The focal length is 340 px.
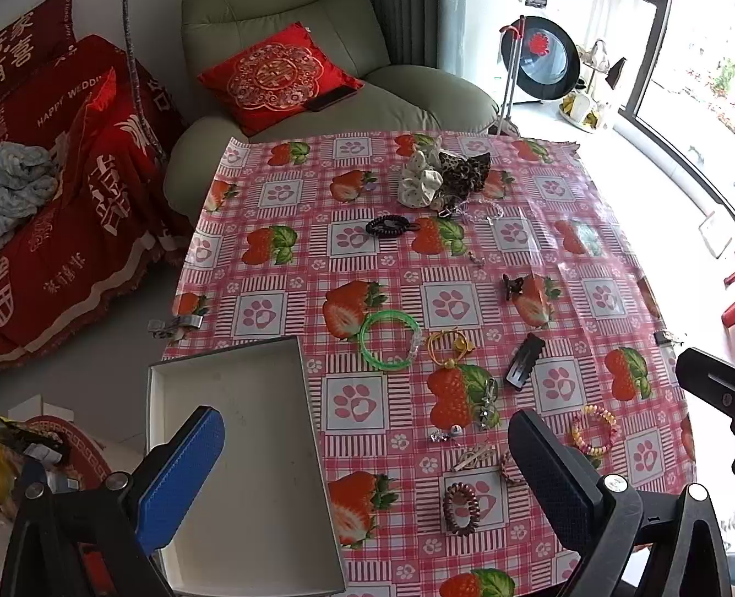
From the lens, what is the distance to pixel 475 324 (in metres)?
0.42

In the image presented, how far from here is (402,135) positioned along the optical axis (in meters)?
0.65

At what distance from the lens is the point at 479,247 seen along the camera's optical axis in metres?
0.49

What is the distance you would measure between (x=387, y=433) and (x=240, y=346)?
0.20 meters

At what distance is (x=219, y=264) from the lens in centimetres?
49.8

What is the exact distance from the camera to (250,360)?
0.40 metres

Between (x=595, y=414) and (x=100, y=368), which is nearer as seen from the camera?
(x=595, y=414)

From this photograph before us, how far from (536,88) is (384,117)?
1.23 meters

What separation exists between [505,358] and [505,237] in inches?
7.97

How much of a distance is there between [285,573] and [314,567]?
0.03 metres

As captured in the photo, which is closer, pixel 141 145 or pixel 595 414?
pixel 595 414

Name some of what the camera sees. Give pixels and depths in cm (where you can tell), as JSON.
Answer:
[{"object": "strawberry tablecloth", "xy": [603, 244], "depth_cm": 48.8}, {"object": "white scrunchie", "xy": [419, 183], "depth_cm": 51.3}, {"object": "colourful beaded bracelet", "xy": [593, 431]}, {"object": "brown spiral tie", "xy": [461, 508]}, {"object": "green bangle", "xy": [390, 341]}, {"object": "empty white tray", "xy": [251, 464], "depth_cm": 33.5}]

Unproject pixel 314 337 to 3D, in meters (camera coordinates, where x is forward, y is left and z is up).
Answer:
(0.424, 0.067, -0.049)

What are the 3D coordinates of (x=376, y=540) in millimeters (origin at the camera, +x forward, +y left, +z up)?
(294, -11, -256)

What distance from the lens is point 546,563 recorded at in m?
0.26

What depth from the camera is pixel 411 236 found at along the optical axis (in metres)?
0.50

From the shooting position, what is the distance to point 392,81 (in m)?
1.02

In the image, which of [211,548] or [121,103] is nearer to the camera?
[211,548]
